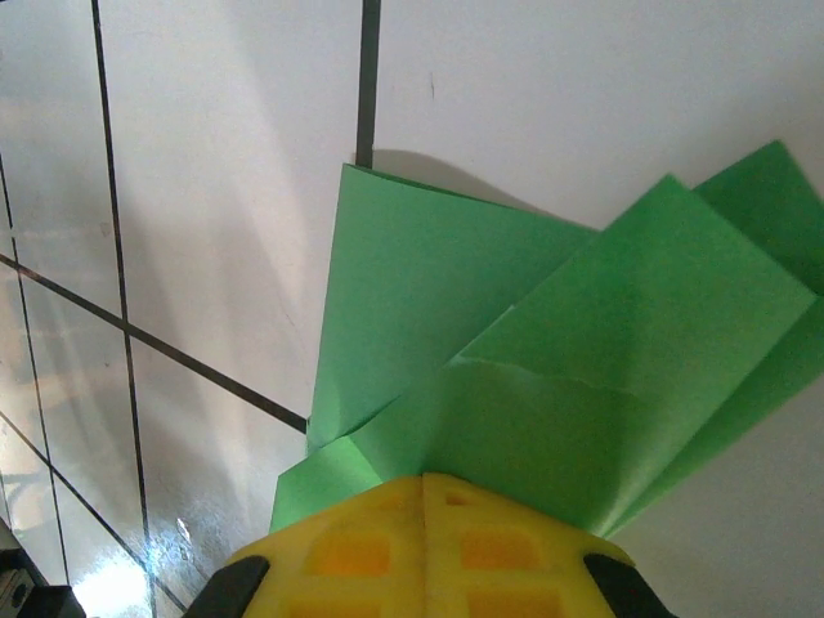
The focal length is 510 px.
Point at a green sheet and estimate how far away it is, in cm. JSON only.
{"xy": [676, 328], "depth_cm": 6.1}
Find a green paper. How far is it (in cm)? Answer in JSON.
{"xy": [430, 263], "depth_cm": 8.2}
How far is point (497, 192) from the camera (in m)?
0.075
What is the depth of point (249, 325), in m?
0.120
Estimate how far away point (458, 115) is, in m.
0.076
